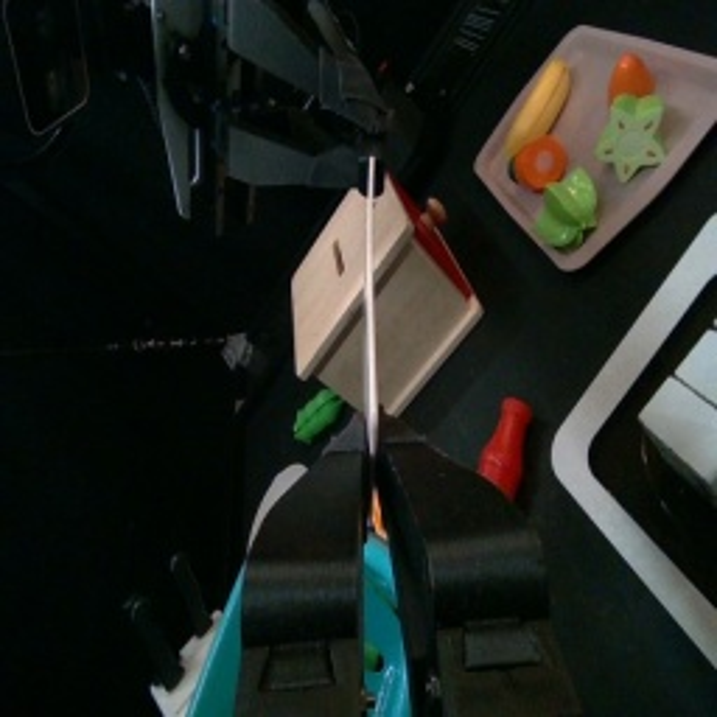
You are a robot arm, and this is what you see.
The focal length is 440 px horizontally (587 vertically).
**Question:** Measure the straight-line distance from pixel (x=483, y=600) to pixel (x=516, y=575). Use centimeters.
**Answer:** 0.6 cm or so.

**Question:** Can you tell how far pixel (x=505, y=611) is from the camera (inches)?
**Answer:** That's 2.8 in.

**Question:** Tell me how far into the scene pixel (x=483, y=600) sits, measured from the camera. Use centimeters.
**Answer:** Pixel (x=483, y=600) sits about 7.0 cm away.

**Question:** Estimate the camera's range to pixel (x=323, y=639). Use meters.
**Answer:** 0.070 m or so.

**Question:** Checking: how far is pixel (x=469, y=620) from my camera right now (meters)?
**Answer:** The camera is 0.070 m from pixel (x=469, y=620).

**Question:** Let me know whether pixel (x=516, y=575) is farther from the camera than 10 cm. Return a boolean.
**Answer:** False

